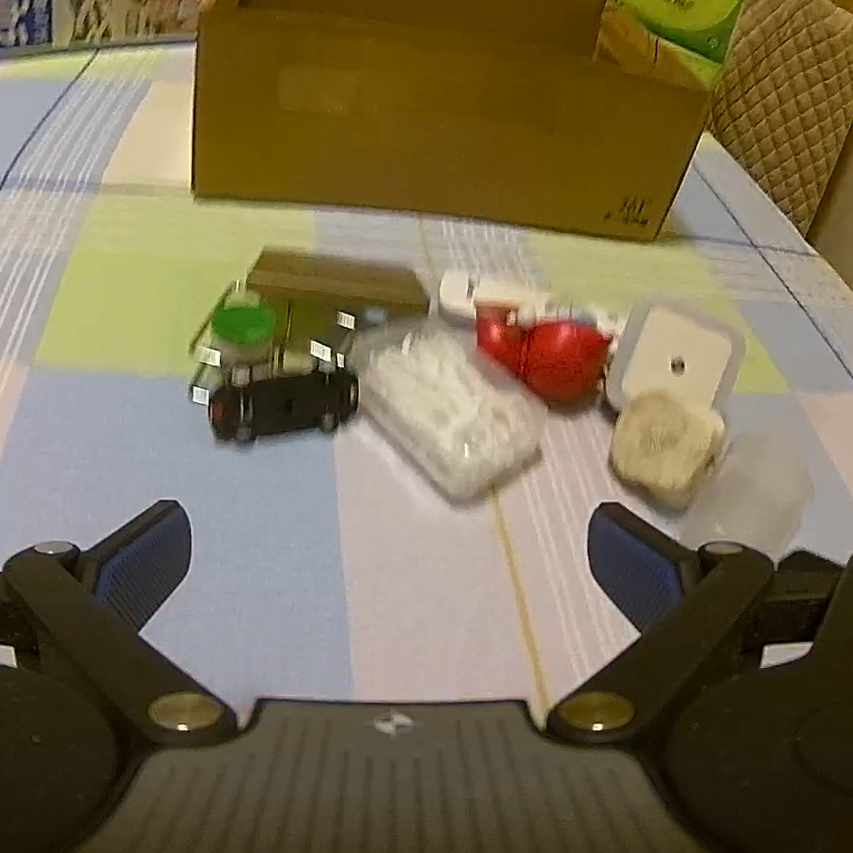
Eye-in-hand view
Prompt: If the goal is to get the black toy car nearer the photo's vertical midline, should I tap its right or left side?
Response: left

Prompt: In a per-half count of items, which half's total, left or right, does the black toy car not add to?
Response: right

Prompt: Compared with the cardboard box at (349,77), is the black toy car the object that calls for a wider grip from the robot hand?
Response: no

